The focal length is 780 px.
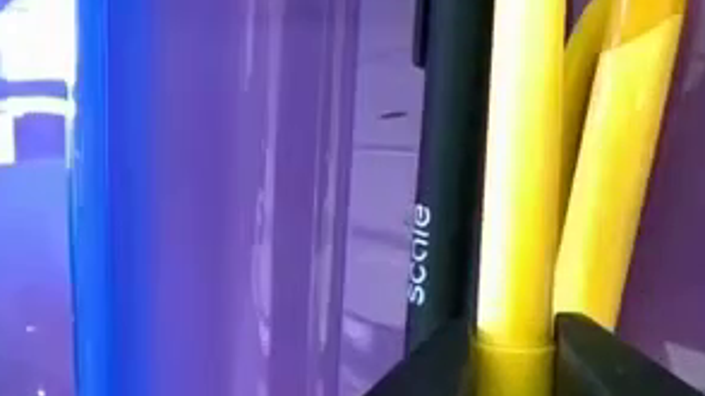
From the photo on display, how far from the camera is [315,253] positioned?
16.3 cm

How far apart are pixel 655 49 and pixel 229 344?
0.359 ft

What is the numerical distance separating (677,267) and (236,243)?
0.091m

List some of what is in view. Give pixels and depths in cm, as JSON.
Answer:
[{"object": "yellow pencil", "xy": [523, 73], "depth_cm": 9.7}, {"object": "black pen", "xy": [442, 99], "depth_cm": 12.2}, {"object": "yellow marker", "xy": [627, 123], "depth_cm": 11.2}]

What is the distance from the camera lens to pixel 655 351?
12.6cm

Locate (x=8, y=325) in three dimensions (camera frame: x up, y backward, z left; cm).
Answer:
(-3.6, -22.9, 9.6)

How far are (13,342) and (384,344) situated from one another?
0.125 meters

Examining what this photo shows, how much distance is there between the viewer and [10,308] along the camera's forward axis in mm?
227

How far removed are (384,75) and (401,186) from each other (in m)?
0.021

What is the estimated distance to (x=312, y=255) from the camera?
16.3cm

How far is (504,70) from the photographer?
99 millimetres

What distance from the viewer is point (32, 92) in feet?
0.677

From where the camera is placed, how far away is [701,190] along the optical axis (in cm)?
11.8

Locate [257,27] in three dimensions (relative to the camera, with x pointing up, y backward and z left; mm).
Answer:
(34, -160, 19)

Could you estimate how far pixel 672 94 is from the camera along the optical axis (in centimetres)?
11.9
